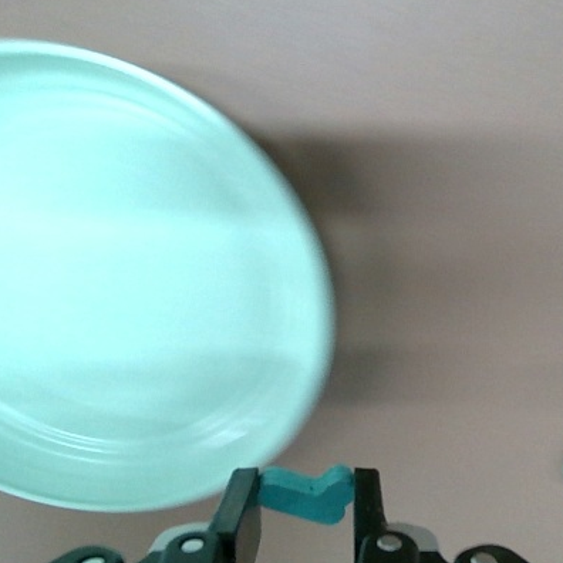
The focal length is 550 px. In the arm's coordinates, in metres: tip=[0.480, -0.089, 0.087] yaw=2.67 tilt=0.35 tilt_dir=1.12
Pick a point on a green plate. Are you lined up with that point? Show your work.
Green plate: at (50, 287)
Where the gripper would land: (311, 376)
Gap right in the picture: about -0.110 m
Gap up in the picture: about 0.030 m
Picture right, in the arm's axes = (cos(yaw), sin(yaw)) = (cos(2.67), sin(2.67)) = (-0.891, 0.454)
Picture up, in the arm's axes = (-sin(yaw), cos(yaw)) = (-0.454, -0.891)
Move = gap right * picture right + gap up * picture up = -0.110 * (-0.891, 0.454) + 0.030 * (-0.454, -0.891) = (0.084, -0.077) m
Target = tip + move = (0.480, -0.089) + (0.084, -0.077) = (0.564, -0.166) m
Distance to move = sqrt(0.084^2 + (-0.077)^2) = 0.114 m
Lined up (within 0.02 m)? 0.114 >= 0.02, so no
